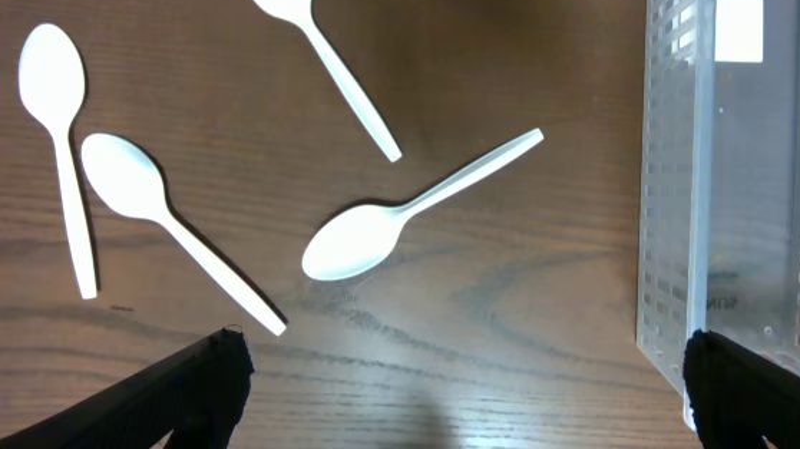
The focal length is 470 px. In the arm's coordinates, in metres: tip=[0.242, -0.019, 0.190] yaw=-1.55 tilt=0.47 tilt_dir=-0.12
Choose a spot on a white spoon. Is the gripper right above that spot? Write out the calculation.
White spoon: pixel (122, 171)
Going straight down, the gripper lands at: (438, 245)
Error right in the image ≈ -0.195 m
Error up in the image ≈ 0.046 m
Image right, in the arm's axes = (cos(yaw), sin(yaw)) = (cos(-1.55), sin(-1.55)) = (0.021, -1.000)
Image up, in the arm's axes = (-sin(yaw), cos(yaw)) = (1.000, 0.021)
Move = error right × image right + error up × image up = -0.195 × (0.021, -1.000) + 0.046 × (1.000, 0.021) = (0.042, 0.196) m
Goal = tip + move = (0.242, -0.019) + (0.042, 0.196) = (0.284, 0.177) m
Distance to move = √(0.042² + 0.196²) = 0.200 m
Lined up (within 0.02 m)? 0.200 ≥ 0.02, so no
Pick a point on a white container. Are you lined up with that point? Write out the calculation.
White container: pixel (779, 181)
Going straight down, the gripper lands at: (438, 245)
Error right in the image ≈ 0.227 m
Error up in the image ≈ 0.042 m
Image right, in the arm's axes = (cos(yaw), sin(yaw)) = (cos(-1.55), sin(-1.55)) = (0.021, -1.000)
Image up, in the arm's axes = (-sin(yaw), cos(yaw)) = (1.000, 0.021)
Move = error right × image right + error up × image up = 0.227 × (0.021, -1.000) + 0.042 × (1.000, 0.021) = (0.047, -0.226) m
Goal = tip + move = (0.242, -0.019) + (0.047, -0.226) = (0.289, -0.245) m
Distance to move = √(0.047² + (-0.226)²) = 0.231 m
Lined up (within 0.02 m)? 0.231 ≥ 0.02, so no
